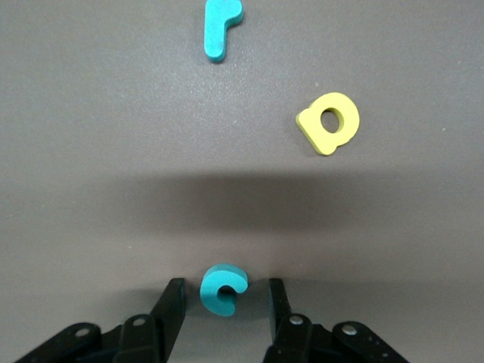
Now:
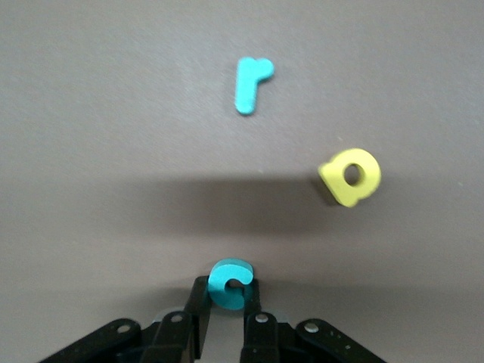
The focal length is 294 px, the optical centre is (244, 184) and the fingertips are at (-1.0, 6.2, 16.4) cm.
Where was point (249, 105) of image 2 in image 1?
[219, 49]
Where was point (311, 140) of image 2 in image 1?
[287, 86]
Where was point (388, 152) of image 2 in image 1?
[367, 96]
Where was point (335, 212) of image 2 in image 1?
[315, 164]
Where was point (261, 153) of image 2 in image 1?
[234, 102]
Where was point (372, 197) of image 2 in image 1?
[351, 142]
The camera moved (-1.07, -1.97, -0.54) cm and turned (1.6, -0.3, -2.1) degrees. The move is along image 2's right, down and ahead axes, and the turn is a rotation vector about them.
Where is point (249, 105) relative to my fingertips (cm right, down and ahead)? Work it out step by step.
Match in image 1: (219, 49)
Lens distortion: small
Without the rotation = (219, 49) rotated by (-1.6, 0.3, 2.1) degrees = (226, 58)
Parallax in y = 58 - 105 = -47 px
Pixels from centre = 58 - 184 = -126 px
Depth = (focal length * move down - pixels from centre * move ahead) / parallax = (294 * (-1.97) - (-126) * (-0.54)) / (-47) = (-579.18 - 68.04) / (-47) = -647.22 / (-47) = 13.8 cm
Right of the camera = (x - centre x) * depth / focal length = (249 - 244) * 13.8 / 294 = 0.2 cm
Down from the camera = (y - centre y) * depth / focal length = (105 - 184) * 13.8 / 294 = -3.7 cm
Offset = (right, down, depth) - fingertips = (0.2, -3.7, 13.8) - (-1.0, 6.2, 16.4) = (1.2, -9.9, -2.6) cm
Between the fingers? no
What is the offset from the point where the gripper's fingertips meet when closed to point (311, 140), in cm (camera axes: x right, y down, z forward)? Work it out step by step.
Match in image 1: (287, 86)
Lens distortion: small
Without the rotation = (287, 86) rotated by (-1.6, 0.3, 2.1) degrees = (292, 97)
Parallax in y = 97 - 140 = -43 px
Pixels from centre = 97 - 184 = -87 px
Depth = (focal length * move down - pixels from centre * move ahead) / parallax = (294 * (-1.97) - (-87) * (-0.54)) / (-43) = (-579.18 - 46.98) / (-43) = -626.16 / (-43) = 14.6 cm
Right of the camera = (x - centre x) * depth / focal length = (311 - 244) * 14.6 / 294 = 3.3 cm
Down from the camera = (y - centre y) * depth / focal length = (140 - 184) * 14.6 / 294 = -2.2 cm
Offset = (right, down, depth) - fingertips = (3.3, -2.2, 14.6) - (-1.0, 6.2, 16.4) = (4.3, -8.4, -1.8) cm
Between the fingers? no
